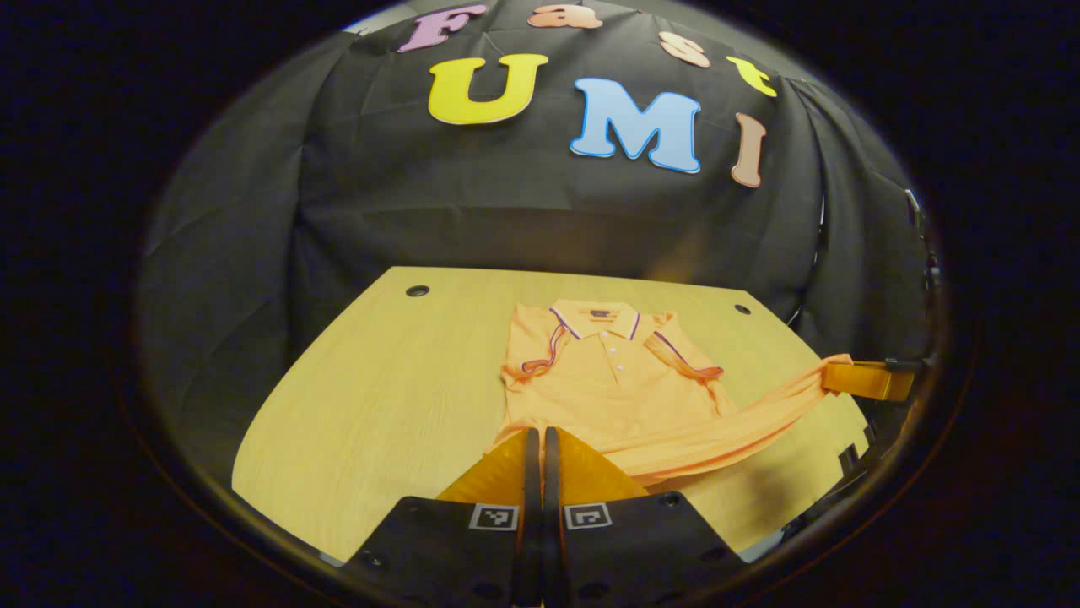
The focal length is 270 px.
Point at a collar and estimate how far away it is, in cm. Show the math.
Location: (571, 311)
Edges: (559, 318), (639, 323)
Span in the image = √((639 - 559)² + (323 - 318)²) = 80 px
Physical span ≈ 16.6 cm
Depth = focal length × physical span / span in the image = 270 × 16.6 / 80 = 56.0 cm
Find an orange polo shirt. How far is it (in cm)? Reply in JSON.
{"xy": [609, 377], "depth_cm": 39.9}
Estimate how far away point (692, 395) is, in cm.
35.9
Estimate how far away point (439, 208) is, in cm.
66.8
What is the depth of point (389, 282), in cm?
65.5
